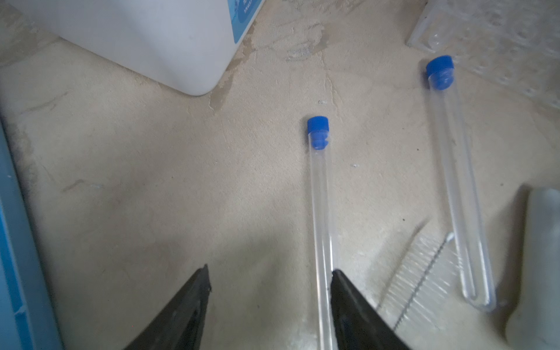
Query: If the photo were cut vertically halfway between the test tube at (479, 292) and the pale blue label at (238, 16), would the pale blue label at (238, 16) be on the right or left piece?
Result: left
Query: If this photo were cut into a left photo and a right photo, which one, left or right, would the blue lid at (440, 67) mostly fit into?
Result: right
Query: From the camera's view, would pushing the test tube at (479, 292) on its left side make it slide toward the pale blue label at (238, 16)?
Result: no
Query: If the two vertical halves of the frame changed places, would the blue lid at (440, 67) be found to the left of the centre line?
Result: yes
